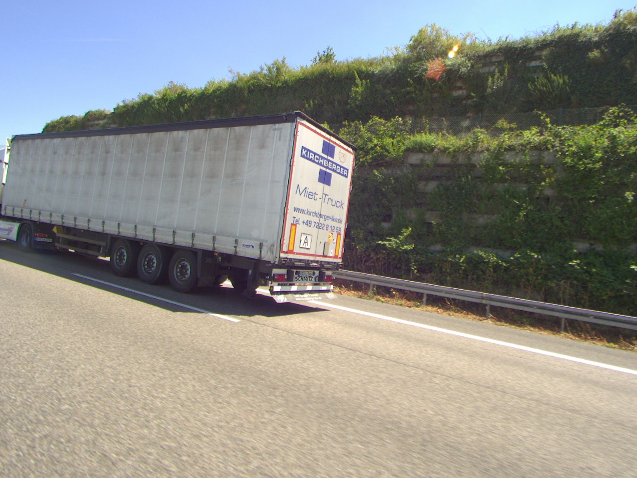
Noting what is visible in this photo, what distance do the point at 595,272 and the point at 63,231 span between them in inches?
691

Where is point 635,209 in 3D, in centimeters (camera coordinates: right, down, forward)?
(1020, -91, 1226)

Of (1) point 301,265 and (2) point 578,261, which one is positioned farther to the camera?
(2) point 578,261

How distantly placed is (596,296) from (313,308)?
32.6 feet

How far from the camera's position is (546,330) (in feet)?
39.2

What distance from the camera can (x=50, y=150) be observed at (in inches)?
539

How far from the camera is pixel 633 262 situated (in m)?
11.7

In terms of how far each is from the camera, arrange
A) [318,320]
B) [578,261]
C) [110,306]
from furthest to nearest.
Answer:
1. [578,261]
2. [318,320]
3. [110,306]

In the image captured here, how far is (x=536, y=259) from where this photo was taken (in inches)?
508

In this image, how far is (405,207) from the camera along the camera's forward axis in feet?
56.9

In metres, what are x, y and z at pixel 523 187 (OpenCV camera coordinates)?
(7.76, -1.88, 14.58)

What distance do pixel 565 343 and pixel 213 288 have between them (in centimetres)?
852

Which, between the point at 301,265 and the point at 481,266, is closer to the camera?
the point at 301,265

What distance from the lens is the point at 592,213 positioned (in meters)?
13.0

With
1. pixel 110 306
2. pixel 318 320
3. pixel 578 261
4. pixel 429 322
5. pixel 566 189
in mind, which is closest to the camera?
pixel 110 306

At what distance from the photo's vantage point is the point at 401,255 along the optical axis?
51.6 feet

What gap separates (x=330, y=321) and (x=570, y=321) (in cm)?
886

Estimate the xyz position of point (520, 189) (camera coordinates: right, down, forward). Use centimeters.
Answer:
(764, -179, 1457)

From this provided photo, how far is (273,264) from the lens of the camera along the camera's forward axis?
8.72 m

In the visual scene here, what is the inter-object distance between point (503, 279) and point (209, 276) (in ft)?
35.5

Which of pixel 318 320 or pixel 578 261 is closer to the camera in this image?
pixel 318 320

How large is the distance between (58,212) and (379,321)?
424 inches

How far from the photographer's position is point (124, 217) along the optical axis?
1083cm
